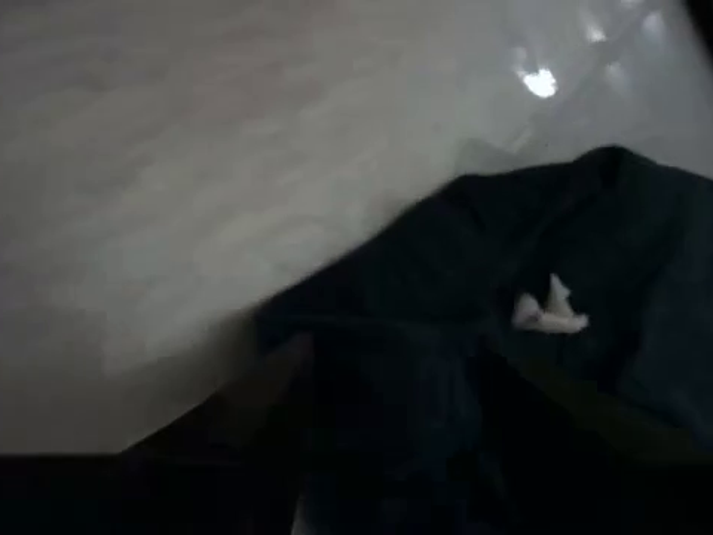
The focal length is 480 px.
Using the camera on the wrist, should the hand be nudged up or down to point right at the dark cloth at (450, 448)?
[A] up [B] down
[B]

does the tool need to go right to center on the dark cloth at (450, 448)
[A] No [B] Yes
[B]

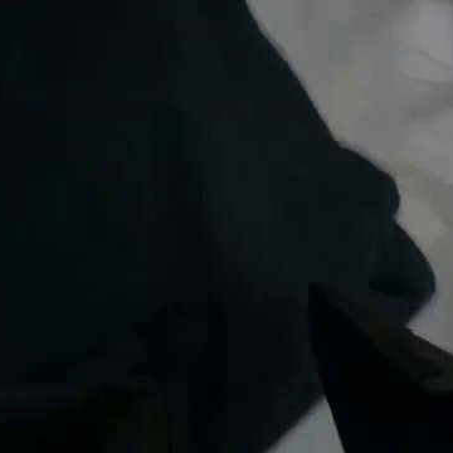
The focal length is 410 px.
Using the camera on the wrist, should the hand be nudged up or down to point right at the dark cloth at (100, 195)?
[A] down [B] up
[B]

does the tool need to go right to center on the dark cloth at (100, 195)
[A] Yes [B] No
[B]

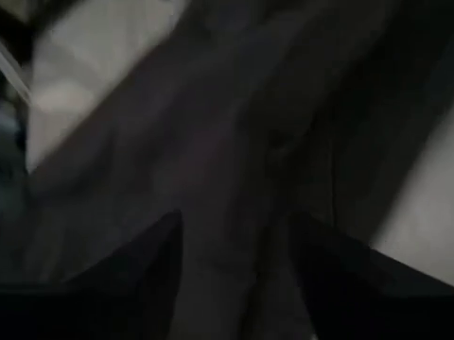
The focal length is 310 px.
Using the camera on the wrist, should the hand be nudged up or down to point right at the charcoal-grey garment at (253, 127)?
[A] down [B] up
[B]

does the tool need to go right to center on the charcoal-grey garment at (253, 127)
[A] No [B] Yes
[B]

